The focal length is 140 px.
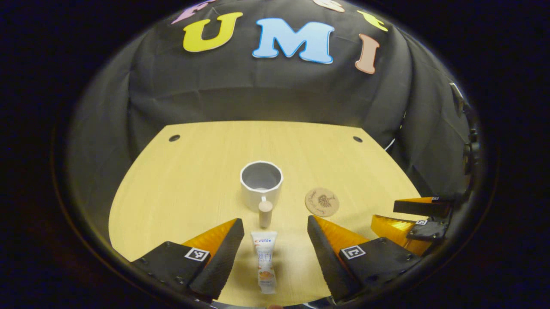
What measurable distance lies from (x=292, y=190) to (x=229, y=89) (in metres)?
0.52

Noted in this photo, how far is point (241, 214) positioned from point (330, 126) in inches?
24.06

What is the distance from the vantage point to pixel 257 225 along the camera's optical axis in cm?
24.0

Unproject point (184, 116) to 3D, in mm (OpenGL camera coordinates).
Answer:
(-459, 242, -560)

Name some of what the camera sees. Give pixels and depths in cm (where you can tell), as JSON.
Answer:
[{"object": "toothpaste tube", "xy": [265, 259]}, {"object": "round cork coaster", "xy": [322, 202], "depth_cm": 29.9}, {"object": "pale wooden handle", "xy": [265, 213], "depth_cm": 18.4}, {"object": "white cup", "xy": [261, 185], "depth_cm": 30.7}, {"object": "light wooden table", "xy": [193, 171], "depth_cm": 33.0}]

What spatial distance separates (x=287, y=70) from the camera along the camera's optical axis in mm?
454

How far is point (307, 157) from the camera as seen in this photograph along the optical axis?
428mm

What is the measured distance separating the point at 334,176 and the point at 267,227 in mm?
251

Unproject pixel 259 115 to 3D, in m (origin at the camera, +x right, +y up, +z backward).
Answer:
(-0.070, 0.225, -0.604)

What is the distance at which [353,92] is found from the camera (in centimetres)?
52.7

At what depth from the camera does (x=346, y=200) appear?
30.5cm

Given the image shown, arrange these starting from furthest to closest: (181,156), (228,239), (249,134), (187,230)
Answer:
(249,134) → (181,156) → (187,230) → (228,239)

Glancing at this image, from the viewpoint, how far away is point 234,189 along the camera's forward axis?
0.30m

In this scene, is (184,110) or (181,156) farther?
(184,110)

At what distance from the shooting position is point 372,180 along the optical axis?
36.7cm

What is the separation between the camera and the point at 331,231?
0.10 metres

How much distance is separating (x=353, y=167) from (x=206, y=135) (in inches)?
21.92

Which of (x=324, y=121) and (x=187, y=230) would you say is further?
(x=324, y=121)
